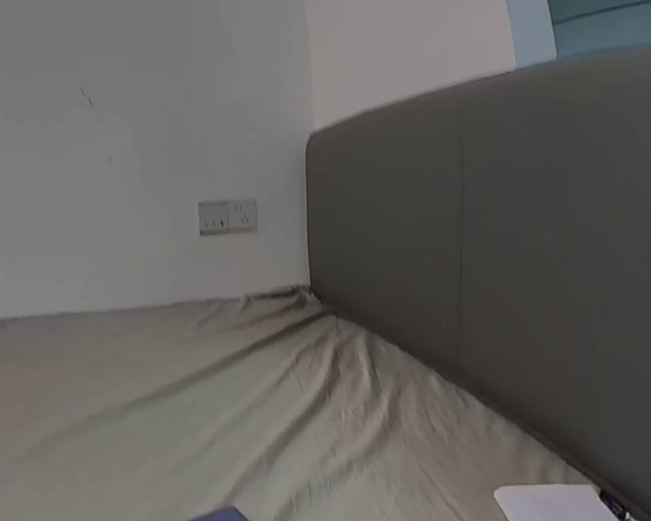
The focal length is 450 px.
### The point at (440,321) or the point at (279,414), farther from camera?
The point at (440,321)

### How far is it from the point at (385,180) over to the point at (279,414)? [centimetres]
54.1 centimetres

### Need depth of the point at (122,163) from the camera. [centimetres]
121.6 centimetres

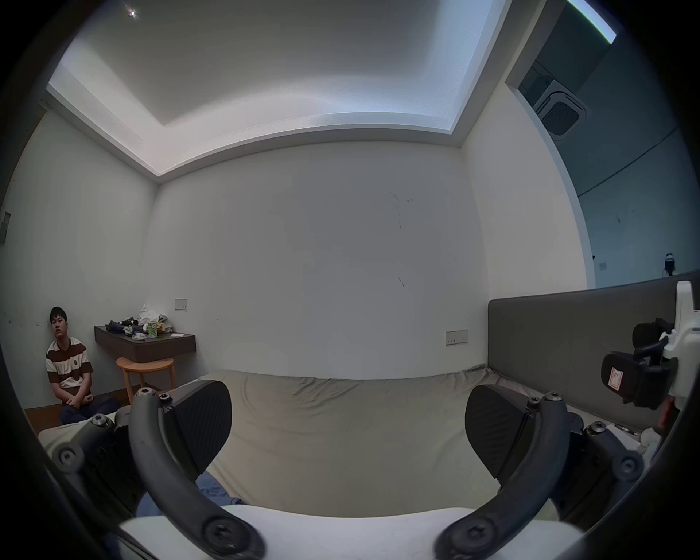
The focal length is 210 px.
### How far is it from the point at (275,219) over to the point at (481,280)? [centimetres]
160.5 centimetres

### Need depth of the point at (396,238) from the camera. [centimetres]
140.3 centimetres

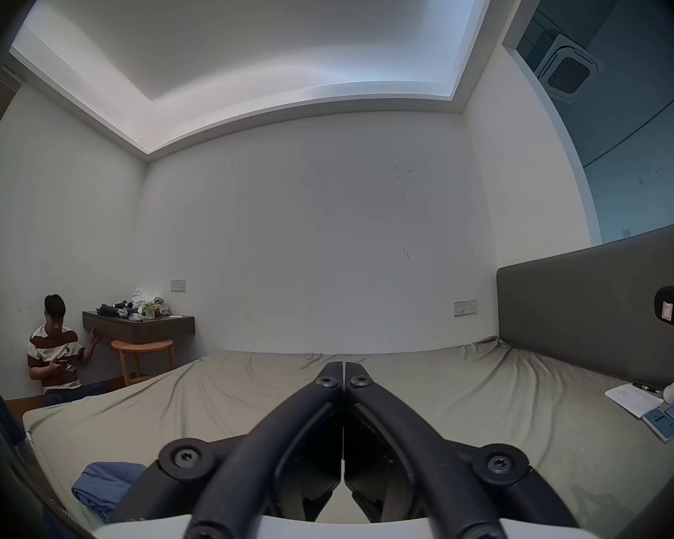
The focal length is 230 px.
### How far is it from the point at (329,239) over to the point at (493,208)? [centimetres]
121.1 centimetres

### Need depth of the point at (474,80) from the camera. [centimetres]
110.9 centimetres

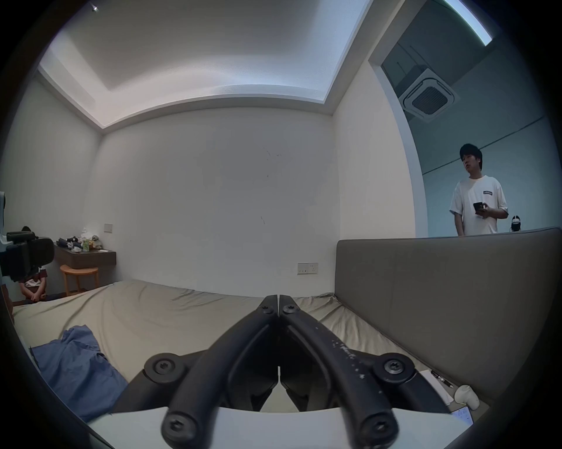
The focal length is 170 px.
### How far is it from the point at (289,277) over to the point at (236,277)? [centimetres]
44.9 centimetres

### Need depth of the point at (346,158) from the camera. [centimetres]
131.9 centimetres

